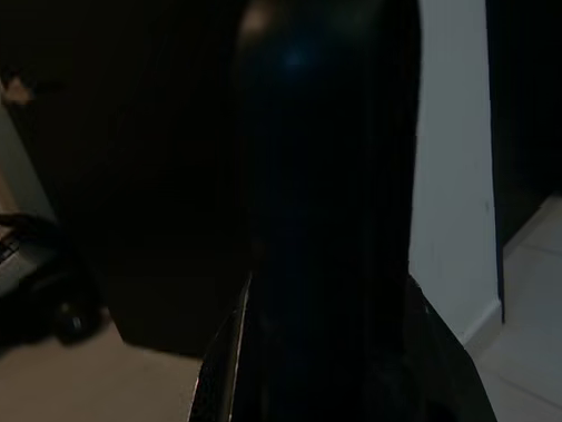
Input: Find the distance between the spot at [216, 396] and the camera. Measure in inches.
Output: Roughly 2.7 inches.
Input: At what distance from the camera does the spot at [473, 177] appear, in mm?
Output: Roughly 881 millimetres from the viewpoint.
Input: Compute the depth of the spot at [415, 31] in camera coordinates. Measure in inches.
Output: It's roughly 1.8 inches from the lens.
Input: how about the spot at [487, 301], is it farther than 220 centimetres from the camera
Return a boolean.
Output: False
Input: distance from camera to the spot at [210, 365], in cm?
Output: Its depth is about 7.8 centimetres.
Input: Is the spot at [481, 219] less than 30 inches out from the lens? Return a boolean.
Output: False
